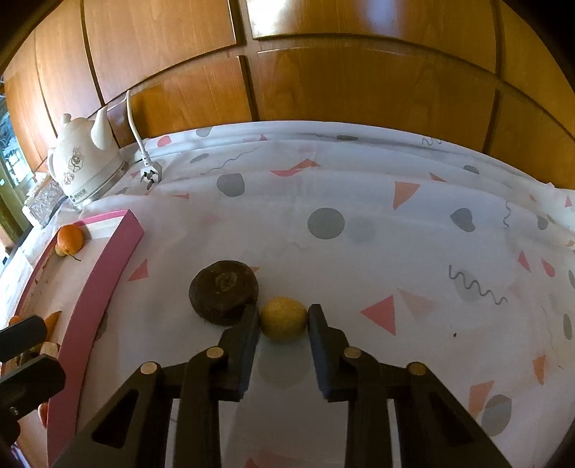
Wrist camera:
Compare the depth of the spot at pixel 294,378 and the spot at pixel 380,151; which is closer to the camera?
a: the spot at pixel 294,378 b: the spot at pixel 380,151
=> a: the spot at pixel 294,378
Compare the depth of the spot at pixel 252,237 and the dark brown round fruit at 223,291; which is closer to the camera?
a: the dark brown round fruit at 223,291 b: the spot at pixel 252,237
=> a: the dark brown round fruit at 223,291
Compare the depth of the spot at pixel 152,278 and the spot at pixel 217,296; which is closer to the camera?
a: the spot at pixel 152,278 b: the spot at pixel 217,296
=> b: the spot at pixel 217,296
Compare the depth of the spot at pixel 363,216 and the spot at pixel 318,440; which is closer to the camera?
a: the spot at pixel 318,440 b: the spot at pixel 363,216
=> a: the spot at pixel 318,440
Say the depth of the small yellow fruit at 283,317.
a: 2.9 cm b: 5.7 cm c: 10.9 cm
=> c: 10.9 cm
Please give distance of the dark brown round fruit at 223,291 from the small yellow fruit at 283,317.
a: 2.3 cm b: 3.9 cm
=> b: 3.9 cm
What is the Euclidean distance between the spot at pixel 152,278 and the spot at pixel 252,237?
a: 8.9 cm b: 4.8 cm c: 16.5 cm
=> a: 8.9 cm
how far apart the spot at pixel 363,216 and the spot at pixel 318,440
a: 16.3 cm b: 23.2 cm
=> a: 16.3 cm
